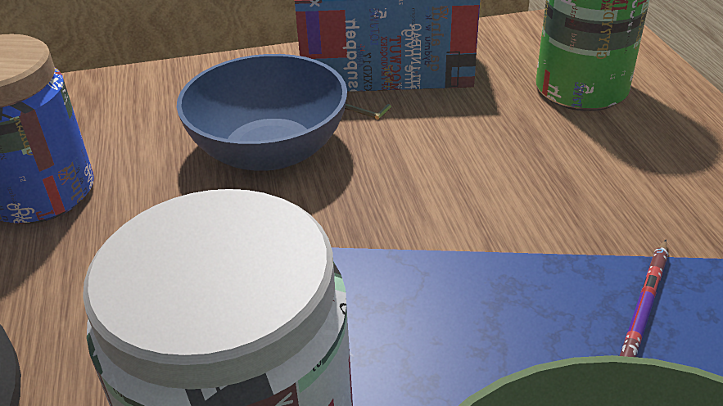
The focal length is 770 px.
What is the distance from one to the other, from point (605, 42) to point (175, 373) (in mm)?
381

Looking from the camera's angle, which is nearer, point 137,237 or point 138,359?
point 138,359

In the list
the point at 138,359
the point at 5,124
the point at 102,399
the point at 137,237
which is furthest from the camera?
the point at 5,124

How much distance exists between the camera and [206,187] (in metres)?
0.485

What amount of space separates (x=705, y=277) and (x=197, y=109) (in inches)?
12.73

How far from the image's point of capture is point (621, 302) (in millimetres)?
398

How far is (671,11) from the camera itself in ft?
7.227

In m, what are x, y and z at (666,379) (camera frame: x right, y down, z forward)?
(0.114, 0.066, 0.288)

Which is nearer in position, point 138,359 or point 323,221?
point 138,359

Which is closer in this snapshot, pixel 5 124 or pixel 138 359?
pixel 138 359

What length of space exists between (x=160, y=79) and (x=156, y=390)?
15.80 inches

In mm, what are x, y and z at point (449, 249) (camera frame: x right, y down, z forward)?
(50, 26, 433)

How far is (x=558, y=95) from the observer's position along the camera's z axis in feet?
1.756

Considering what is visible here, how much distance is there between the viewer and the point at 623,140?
0.509 m

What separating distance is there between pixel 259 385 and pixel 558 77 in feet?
1.207

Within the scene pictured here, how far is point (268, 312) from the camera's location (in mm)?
230

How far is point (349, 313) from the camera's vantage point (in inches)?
15.66

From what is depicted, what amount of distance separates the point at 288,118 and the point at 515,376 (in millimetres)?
297

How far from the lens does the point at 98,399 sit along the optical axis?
0.362 meters

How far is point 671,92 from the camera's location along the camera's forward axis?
553 mm

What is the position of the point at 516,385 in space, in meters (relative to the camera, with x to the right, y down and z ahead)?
(0.057, 0.067, 0.285)

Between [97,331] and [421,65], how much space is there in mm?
373

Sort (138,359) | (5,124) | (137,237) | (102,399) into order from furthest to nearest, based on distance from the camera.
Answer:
(5,124) > (102,399) > (137,237) > (138,359)
